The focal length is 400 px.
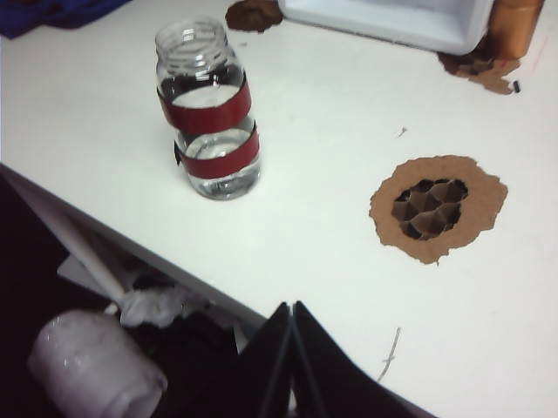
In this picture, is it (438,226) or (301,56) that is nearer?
(438,226)

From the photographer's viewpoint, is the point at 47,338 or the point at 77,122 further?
the point at 47,338

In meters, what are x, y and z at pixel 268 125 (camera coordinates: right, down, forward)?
(-0.014, -0.079, 0.382)

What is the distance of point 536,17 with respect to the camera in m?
0.406

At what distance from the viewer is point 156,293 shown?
3.285 ft

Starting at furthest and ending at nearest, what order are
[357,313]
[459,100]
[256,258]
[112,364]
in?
1. [112,364]
2. [459,100]
3. [256,258]
4. [357,313]

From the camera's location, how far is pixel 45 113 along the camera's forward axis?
434 millimetres

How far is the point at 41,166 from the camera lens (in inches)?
14.87

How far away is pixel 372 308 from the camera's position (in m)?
0.258

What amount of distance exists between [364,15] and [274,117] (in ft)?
0.618

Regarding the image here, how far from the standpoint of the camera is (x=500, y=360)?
23.2 centimetres

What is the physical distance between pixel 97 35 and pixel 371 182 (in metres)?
0.444

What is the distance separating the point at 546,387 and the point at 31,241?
139.4 centimetres

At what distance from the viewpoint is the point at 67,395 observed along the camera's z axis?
0.789 m

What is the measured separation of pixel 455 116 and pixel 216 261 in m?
0.254

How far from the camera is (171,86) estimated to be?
25.8 centimetres

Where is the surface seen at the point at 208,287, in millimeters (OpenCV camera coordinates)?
(-54, 57, 284)

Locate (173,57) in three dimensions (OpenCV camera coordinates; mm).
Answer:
(-68, -93, 246)

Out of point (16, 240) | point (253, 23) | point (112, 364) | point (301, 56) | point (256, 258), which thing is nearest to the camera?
point (256, 258)

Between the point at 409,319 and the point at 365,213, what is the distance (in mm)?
87

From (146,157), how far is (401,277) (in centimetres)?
25.0

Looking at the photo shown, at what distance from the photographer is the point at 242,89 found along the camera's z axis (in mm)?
278

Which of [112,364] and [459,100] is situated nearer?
[459,100]
